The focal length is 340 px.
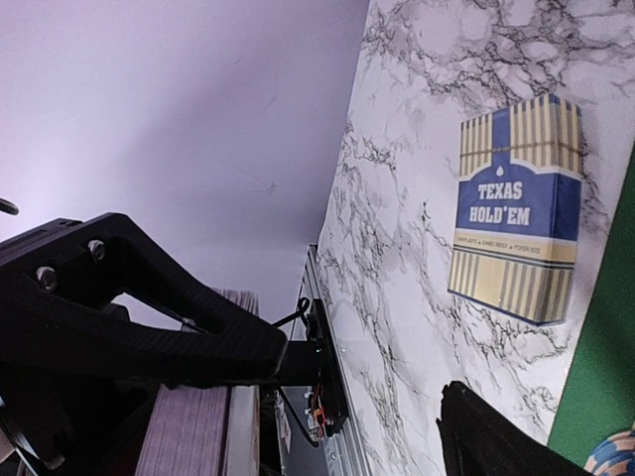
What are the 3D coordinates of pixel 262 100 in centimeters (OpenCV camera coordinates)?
(-6.6, -19.0, 45.4)

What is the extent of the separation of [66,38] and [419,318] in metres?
0.562

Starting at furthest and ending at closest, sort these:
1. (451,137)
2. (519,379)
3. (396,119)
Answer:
1. (396,119)
2. (451,137)
3. (519,379)

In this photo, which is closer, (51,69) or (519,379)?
(519,379)

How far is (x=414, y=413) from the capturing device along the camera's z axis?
0.214 metres

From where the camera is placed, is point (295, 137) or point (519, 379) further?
point (295, 137)

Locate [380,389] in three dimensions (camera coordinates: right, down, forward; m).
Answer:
(0.061, 0.133, 0.271)

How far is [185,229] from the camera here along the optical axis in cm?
55.1

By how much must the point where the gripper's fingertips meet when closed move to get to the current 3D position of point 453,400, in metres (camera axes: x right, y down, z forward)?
(0.041, -0.004, -0.008)

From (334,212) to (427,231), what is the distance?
0.239m

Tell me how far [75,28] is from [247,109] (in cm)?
29.5

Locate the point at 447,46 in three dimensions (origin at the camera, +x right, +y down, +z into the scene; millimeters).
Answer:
(98, -134, 203)

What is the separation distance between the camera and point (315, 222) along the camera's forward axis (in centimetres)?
57.4

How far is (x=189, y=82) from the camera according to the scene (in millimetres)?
426

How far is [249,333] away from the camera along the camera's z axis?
3.10 inches

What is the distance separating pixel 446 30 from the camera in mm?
204

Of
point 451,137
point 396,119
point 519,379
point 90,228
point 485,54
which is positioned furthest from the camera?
point 396,119

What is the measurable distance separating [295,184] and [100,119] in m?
0.324

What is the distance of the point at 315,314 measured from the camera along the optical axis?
1.611 ft

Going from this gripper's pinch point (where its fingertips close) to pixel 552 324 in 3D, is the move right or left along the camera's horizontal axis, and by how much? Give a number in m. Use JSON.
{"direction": "right", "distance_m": 0.094}

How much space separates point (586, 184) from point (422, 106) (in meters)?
0.162

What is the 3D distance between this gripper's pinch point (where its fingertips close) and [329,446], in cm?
35.9

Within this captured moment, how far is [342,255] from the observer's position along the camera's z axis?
1.367 ft

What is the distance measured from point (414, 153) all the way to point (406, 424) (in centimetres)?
20.8

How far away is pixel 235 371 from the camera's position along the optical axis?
69 mm

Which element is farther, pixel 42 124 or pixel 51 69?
pixel 42 124

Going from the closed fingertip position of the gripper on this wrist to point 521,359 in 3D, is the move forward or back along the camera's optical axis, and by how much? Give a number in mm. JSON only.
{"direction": "forward", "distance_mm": 37}
